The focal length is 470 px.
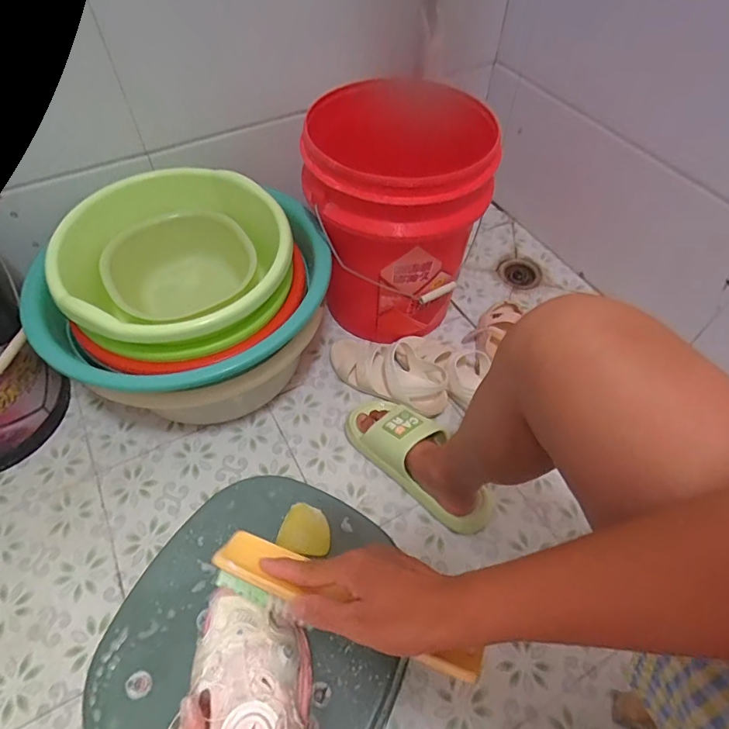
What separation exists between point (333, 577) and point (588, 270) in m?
1.32

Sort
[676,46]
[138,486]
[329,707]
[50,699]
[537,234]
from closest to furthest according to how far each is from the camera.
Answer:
[329,707] < [676,46] < [50,699] < [138,486] < [537,234]

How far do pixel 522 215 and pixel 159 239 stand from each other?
3.076ft

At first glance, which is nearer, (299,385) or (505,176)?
(299,385)

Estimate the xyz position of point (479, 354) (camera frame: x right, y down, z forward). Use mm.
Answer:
(218, -18, 896)

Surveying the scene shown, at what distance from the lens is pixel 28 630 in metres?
0.66

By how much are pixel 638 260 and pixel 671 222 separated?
19.2cm

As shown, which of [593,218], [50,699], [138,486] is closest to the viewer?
[50,699]

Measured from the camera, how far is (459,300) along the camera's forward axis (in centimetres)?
107.3

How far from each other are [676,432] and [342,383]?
65.5 cm

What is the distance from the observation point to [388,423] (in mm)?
780

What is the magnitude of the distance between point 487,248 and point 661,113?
0.55 meters

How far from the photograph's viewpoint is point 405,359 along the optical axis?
0.93 metres

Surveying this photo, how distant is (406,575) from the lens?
329mm

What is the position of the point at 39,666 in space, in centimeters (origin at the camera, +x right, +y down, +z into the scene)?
(-43.5, 40.4, 63.5)

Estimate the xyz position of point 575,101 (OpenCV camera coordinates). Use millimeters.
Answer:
(431, -537, 970)

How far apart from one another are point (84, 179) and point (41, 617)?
70.8cm

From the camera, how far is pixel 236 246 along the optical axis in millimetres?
884

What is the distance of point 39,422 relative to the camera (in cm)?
81.1

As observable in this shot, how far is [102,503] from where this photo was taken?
2.532 feet

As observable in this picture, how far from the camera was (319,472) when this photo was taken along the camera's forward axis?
812 millimetres

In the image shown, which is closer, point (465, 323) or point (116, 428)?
point (116, 428)

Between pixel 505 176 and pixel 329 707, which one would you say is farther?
pixel 505 176
